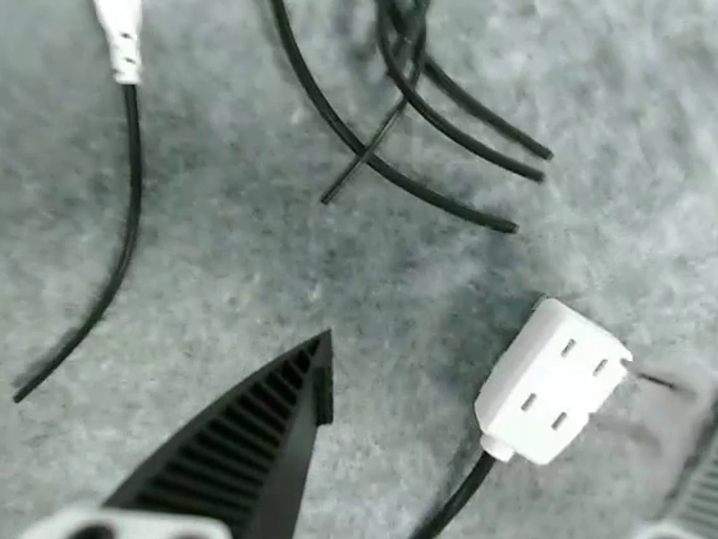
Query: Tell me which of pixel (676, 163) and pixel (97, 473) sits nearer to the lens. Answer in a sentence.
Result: Of the two, pixel (676, 163) and pixel (97, 473), the one nearest the camera is pixel (676, 163).
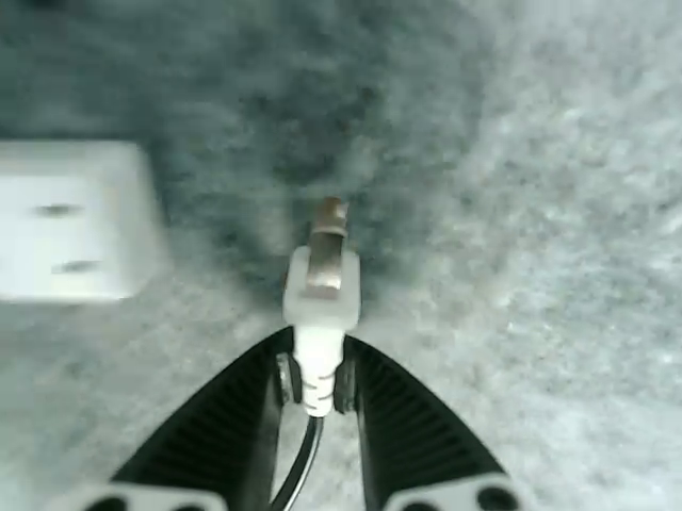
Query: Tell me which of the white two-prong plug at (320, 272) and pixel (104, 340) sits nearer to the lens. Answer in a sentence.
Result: Of the two, the white two-prong plug at (320, 272) and pixel (104, 340), the one nearest the camera is the white two-prong plug at (320, 272).
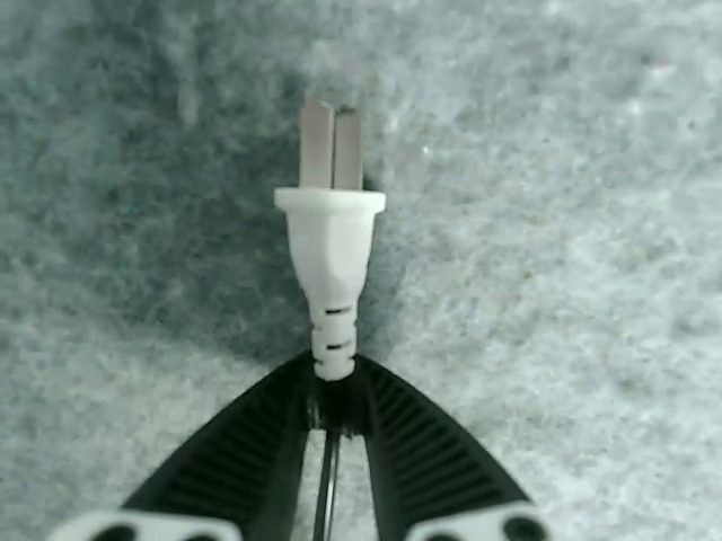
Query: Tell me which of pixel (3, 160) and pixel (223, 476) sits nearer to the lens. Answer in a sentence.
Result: Of the two, pixel (3, 160) and pixel (223, 476), the one nearest the camera is pixel (223, 476).
